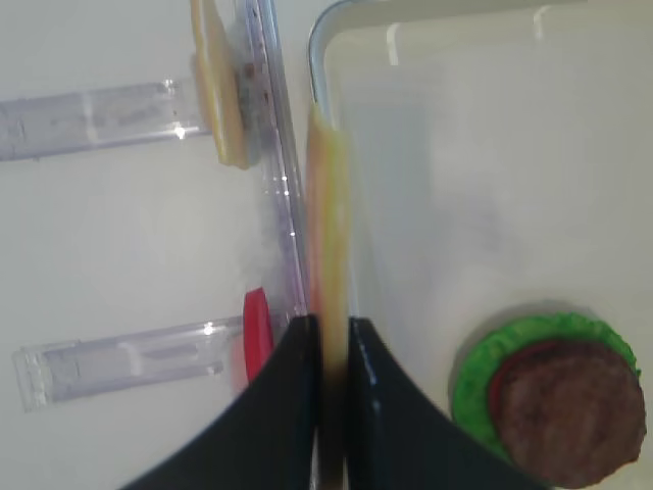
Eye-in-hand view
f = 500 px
- Checking: how far is point (159, 320) from point (526, 339)?
A) 13.5 centimetres B) 22.6 centimetres
- B
- what is distance of point (159, 320) to the camera
A) 62.9 centimetres B) 15.5 centimetres C) 126.6 centimetres D) 31.2 centimetres
- D
- i need the depth for point (526, 339)
A) 14.0 centimetres B) 6.4 centimetres C) 3.0 centimetres D) 30.6 centimetres
- D
